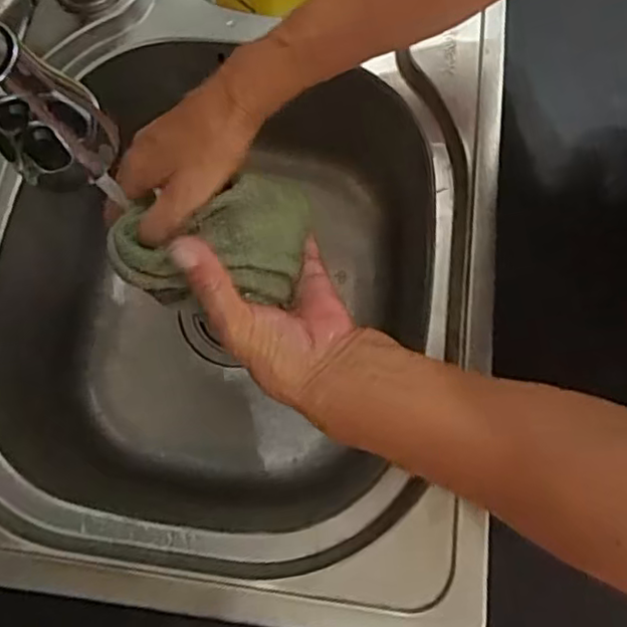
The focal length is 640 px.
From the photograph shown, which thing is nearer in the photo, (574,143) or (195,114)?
(195,114)

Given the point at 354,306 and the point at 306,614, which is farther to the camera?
the point at 354,306

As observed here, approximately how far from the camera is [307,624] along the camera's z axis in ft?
1.262

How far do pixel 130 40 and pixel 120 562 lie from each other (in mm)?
357

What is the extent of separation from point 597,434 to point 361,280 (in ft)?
1.116

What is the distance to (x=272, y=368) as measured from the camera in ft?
1.205

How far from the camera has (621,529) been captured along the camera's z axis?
0.955ft

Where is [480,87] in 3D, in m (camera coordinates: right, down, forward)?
(0.121, -0.164, 0.443)

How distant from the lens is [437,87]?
45.0cm

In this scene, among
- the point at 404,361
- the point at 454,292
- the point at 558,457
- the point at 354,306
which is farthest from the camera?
the point at 354,306

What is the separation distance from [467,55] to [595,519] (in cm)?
31.1

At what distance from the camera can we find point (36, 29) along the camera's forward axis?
45.5 centimetres

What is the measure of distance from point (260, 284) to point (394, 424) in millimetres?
106

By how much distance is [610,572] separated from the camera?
0.306m

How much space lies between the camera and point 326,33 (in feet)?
1.136

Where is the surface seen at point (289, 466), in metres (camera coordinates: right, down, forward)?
(-0.020, 0.123, 0.576)

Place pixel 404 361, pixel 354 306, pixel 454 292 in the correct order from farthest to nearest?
pixel 354 306, pixel 454 292, pixel 404 361

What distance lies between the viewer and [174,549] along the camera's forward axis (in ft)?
1.333

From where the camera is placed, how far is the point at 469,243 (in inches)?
16.85

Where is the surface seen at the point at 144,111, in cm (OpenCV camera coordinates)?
(-15.0, -18.1, 54.4)

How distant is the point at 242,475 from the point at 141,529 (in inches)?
6.38

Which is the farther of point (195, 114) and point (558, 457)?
point (195, 114)

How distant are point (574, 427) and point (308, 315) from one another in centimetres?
15.5
